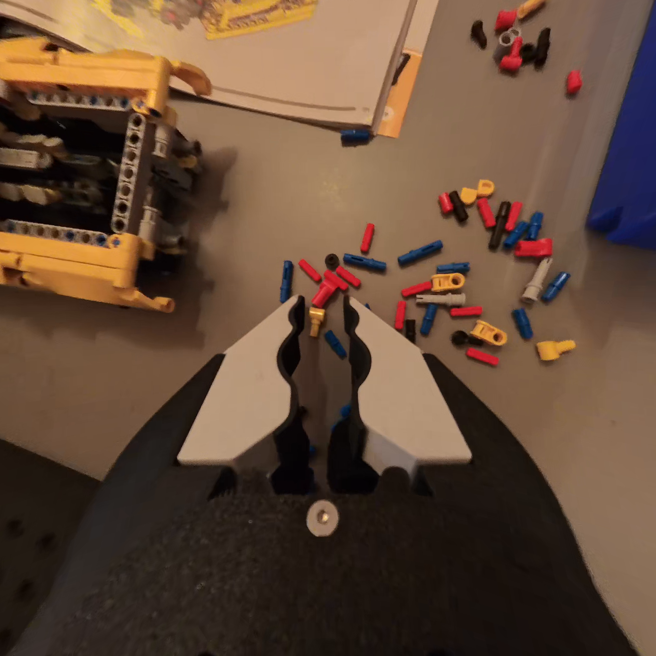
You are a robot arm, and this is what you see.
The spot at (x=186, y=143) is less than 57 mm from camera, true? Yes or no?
no
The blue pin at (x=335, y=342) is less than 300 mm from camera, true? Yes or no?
yes
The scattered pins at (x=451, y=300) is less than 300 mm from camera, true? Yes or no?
yes
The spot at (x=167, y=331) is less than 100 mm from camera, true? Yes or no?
no
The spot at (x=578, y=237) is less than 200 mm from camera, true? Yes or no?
yes
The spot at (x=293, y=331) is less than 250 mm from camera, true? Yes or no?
yes
